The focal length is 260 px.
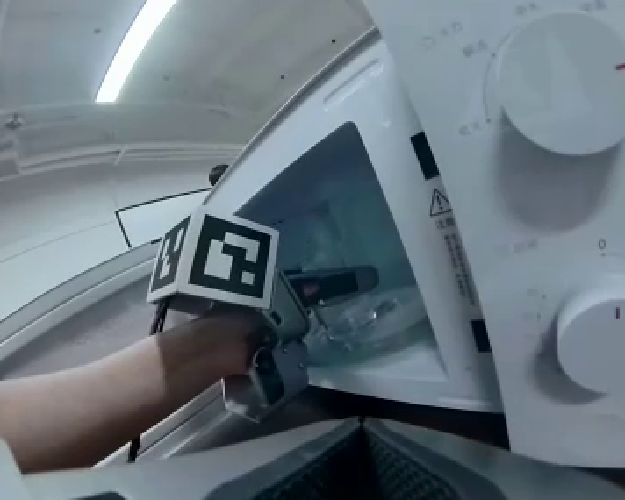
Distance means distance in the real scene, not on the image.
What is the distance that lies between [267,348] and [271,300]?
4.3 centimetres

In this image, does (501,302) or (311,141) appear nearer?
(501,302)

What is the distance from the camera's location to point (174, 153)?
3.538 metres

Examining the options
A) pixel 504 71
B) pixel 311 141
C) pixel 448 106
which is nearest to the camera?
pixel 504 71

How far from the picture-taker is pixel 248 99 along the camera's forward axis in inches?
185.40

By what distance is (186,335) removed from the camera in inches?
7.08

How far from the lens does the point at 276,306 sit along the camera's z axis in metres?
0.188

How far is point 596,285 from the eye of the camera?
5.5cm

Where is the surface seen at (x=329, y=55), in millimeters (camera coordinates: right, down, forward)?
(175, -3437, 4258)

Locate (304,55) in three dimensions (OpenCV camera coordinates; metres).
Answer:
(-0.232, -3.249, 4.066)

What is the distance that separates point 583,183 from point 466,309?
3.57 inches

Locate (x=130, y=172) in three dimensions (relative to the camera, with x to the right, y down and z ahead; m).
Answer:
(-2.437, -1.073, 3.326)

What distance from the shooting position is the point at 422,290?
144 millimetres

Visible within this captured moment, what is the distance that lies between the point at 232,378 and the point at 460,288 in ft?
0.653

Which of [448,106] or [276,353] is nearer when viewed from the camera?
[448,106]

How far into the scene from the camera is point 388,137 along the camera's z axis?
0.425 feet

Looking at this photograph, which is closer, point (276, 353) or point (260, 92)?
point (276, 353)

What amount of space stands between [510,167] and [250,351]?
0.195m

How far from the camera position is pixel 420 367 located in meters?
0.181

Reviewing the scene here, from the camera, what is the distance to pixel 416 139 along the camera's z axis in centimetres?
11.8

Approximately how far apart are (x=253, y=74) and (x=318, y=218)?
4.701 metres

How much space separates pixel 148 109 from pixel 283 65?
2.217 metres

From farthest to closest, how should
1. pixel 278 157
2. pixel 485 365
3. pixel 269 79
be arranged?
pixel 269 79 → pixel 278 157 → pixel 485 365
